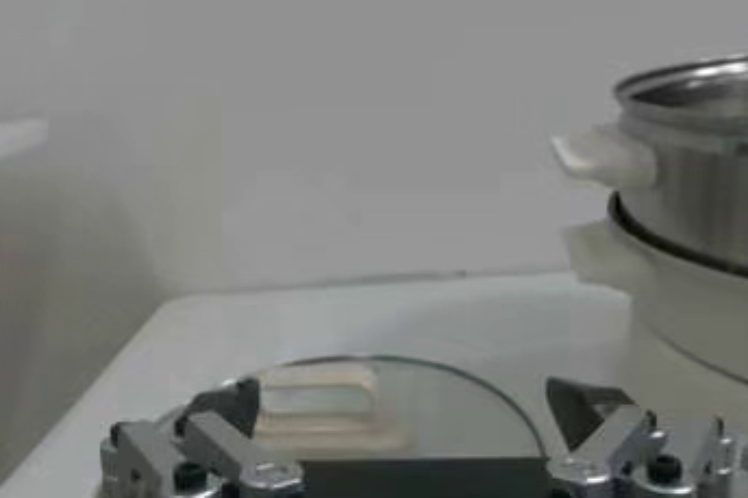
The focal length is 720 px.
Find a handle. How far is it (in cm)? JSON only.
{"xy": [601, 155], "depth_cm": 37.4}
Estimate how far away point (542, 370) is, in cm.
55.0
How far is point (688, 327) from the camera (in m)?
0.35
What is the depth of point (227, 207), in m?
0.74
